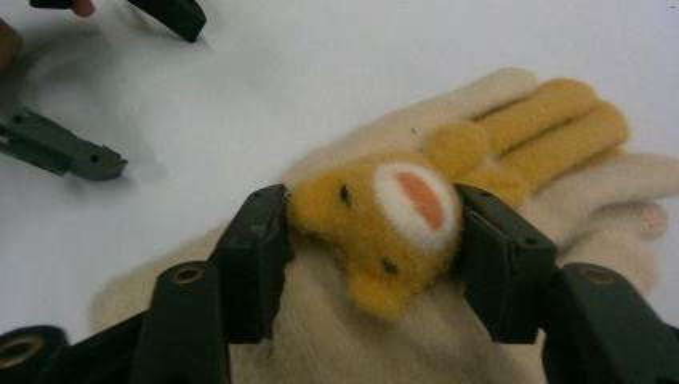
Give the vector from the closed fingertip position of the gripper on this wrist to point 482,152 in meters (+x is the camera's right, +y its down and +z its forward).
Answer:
(0.039, -0.019, 0.003)

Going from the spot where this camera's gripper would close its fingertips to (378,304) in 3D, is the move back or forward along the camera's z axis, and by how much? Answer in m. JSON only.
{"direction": "back", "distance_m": 0.024}

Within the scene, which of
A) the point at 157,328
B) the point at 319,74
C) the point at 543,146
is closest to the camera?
the point at 157,328

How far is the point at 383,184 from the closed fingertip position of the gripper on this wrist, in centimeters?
2.6

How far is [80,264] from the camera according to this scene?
14.6cm

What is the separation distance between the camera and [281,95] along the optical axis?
183 mm

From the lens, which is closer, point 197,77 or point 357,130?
point 357,130

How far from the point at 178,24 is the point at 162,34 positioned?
22 mm

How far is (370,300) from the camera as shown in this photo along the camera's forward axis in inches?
3.49

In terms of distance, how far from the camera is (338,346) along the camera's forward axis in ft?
0.311

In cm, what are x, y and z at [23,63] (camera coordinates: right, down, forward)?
(-18.4, -7.5, 20.2)

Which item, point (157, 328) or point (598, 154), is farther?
point (598, 154)

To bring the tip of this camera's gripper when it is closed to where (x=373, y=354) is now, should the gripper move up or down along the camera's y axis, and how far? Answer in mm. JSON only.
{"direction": "down", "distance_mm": 38}

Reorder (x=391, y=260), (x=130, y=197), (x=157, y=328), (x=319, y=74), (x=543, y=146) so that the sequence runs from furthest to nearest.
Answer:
1. (x=319, y=74)
2. (x=130, y=197)
3. (x=543, y=146)
4. (x=391, y=260)
5. (x=157, y=328)

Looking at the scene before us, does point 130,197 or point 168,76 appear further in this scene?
point 168,76

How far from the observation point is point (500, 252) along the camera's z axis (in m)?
0.072

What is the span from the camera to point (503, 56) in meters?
0.186

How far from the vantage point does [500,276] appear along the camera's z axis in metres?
0.072

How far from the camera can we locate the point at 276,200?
9.5 cm

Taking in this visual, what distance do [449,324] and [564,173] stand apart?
0.068m

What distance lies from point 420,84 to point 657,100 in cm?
11.3

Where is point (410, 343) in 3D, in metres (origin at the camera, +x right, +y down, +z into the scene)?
(0.020, 0.041, 0.095)

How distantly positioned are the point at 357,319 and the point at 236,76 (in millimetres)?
150

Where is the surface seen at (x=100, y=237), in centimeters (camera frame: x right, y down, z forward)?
(-10.4, 2.0, 15.1)

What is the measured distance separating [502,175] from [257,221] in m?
0.077

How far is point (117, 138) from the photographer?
0.175 metres

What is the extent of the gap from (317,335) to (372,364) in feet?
0.054
